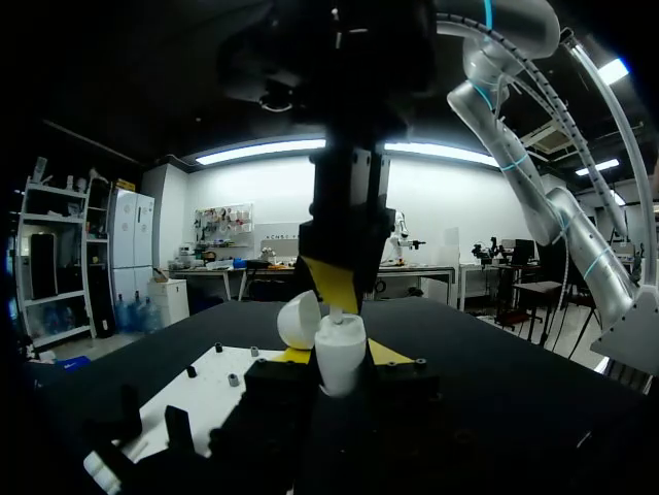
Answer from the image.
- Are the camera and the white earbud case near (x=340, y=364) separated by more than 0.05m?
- Yes
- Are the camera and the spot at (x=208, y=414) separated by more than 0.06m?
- Yes
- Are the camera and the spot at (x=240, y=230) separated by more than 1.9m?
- Yes
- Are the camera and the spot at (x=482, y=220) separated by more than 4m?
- No
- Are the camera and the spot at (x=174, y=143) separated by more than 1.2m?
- Yes
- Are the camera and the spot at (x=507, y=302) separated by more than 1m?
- Yes
